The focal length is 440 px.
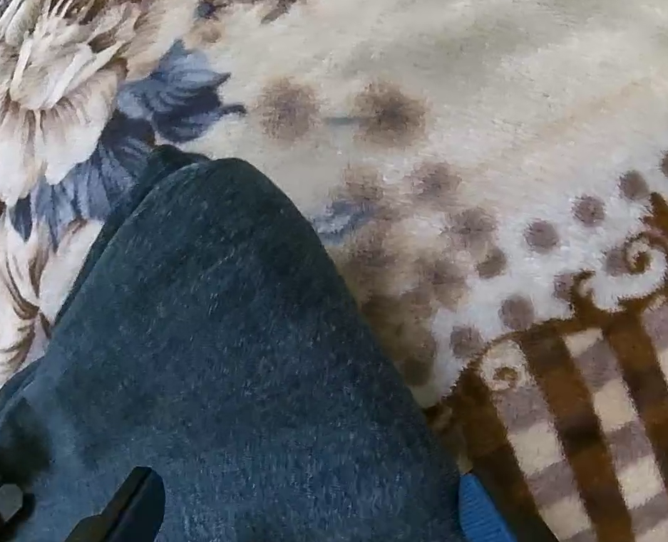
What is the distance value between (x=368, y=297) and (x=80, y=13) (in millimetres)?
252

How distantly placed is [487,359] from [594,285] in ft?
0.155

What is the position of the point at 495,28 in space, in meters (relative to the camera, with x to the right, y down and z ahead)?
(0.062, -0.098, 0.145)

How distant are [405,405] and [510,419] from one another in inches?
1.82

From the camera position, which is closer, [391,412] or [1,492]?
[391,412]

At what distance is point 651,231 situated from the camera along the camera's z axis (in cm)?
12.8

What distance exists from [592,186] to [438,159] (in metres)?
0.057

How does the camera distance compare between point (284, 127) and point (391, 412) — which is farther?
point (284, 127)

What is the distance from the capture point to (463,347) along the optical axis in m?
0.146

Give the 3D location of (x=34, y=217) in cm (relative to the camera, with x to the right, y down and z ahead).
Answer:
(-16.9, -3.9, 20.9)

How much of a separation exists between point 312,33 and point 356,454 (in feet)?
0.527

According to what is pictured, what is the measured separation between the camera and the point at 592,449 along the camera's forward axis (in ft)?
0.418

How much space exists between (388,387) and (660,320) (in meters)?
0.104

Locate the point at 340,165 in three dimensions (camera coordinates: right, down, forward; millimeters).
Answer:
(3, -39, 160)

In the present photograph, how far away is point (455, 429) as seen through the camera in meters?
0.144

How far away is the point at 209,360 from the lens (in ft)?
0.426

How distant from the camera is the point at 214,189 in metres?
0.128

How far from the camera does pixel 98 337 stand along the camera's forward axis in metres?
0.145

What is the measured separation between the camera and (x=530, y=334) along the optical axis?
0.139 meters

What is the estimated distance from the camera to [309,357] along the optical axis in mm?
122
